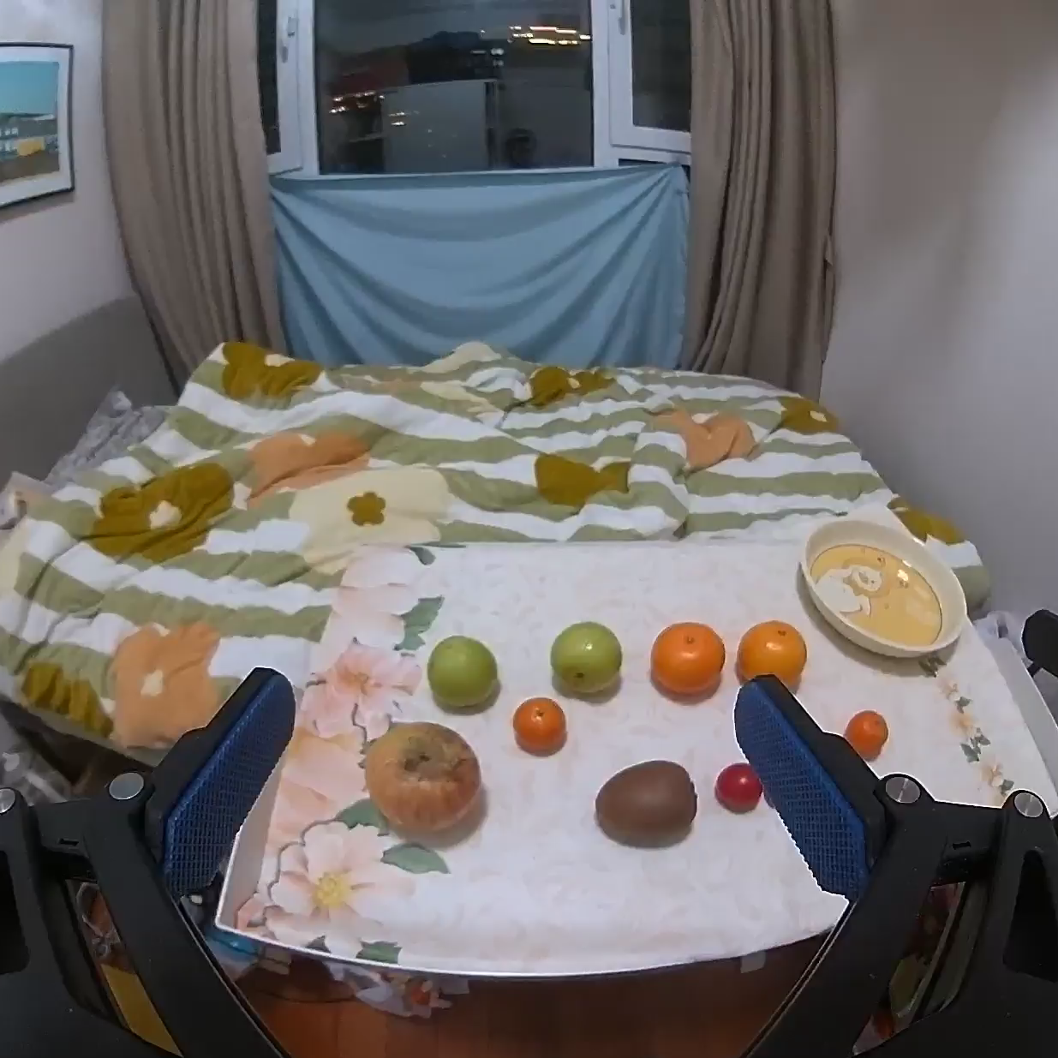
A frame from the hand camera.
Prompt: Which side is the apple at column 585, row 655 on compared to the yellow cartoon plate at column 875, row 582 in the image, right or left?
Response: left

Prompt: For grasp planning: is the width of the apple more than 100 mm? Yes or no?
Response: no

